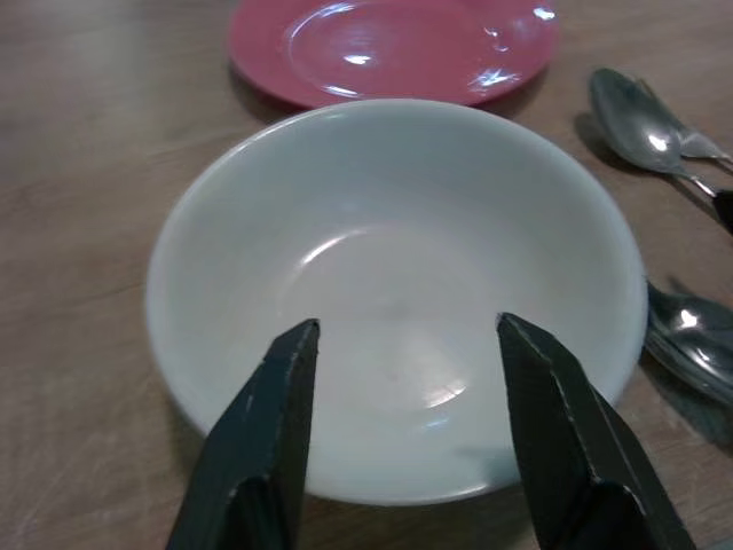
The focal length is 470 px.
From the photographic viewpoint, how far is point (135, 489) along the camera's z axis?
0.521 feet

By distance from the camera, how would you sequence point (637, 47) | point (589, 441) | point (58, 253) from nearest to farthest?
point (589, 441) < point (58, 253) < point (637, 47)

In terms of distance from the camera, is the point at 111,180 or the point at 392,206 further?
the point at 111,180

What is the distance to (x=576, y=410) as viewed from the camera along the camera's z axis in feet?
0.242

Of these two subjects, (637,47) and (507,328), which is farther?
(637,47)

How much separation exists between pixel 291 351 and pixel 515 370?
46 millimetres

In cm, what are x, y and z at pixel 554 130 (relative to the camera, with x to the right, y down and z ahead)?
(10.0, -7.9, 25.7)

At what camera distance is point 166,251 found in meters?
0.158

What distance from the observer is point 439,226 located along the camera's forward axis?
197 mm

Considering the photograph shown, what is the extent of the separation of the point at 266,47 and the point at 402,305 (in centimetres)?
21.2

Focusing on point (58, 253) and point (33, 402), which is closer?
point (33, 402)

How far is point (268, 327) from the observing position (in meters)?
0.179

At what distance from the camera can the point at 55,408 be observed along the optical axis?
17.8cm

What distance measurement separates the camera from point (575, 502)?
0.069m

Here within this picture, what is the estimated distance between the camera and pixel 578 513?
0.068 meters

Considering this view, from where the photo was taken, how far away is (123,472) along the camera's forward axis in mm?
163

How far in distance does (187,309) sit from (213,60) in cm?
22.7

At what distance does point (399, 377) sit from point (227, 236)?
0.084 meters

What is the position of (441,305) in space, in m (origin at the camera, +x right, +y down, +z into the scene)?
(0.027, 0.013, 0.188)

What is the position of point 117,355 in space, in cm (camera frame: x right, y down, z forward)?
(-10.4, 3.4, 18.9)

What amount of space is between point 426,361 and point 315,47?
0.236 meters

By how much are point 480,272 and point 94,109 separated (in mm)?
258

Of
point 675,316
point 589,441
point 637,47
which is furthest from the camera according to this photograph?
point 637,47
